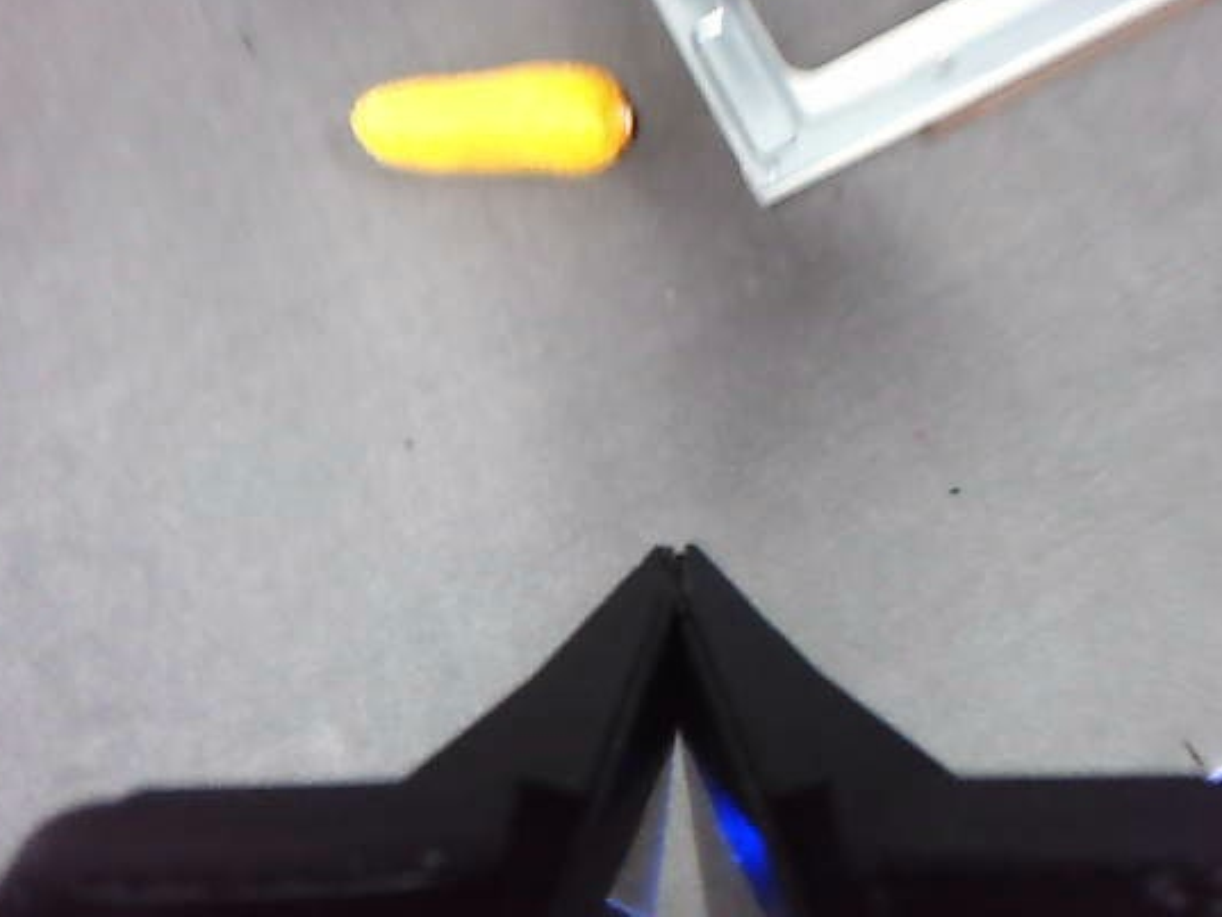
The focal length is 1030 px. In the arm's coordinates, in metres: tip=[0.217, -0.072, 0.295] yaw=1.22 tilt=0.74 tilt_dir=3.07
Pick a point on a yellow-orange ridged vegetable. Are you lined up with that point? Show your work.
Yellow-orange ridged vegetable: pixel (492, 121)
Going straight down, the gripper lands at: (870, 709)
Error right in the picture ≈ -0.142 m
Error up in the picture ≈ 0.246 m
Picture right, in the arm's axes = (cos(yaw), sin(yaw)) = (cos(1.22), sin(1.22)) = (0.344, 0.939)
Picture up, in the arm's axes = (-sin(yaw), cos(yaw)) = (-0.939, 0.344)
Move = error right × picture right + error up × picture up = -0.142 × (0.344, 0.939) + 0.246 × (-0.939, 0.344) = (-0.280, -0.049) m
New position = tip + move = (0.217, -0.072) + (-0.280, -0.049) = (-0.063, -0.121) m
Distance to move = √((-0.280)² + (-0.049)²) = 0.284 m
Lined up (within 0.02 m)? 0.284 ≥ 0.02, so no
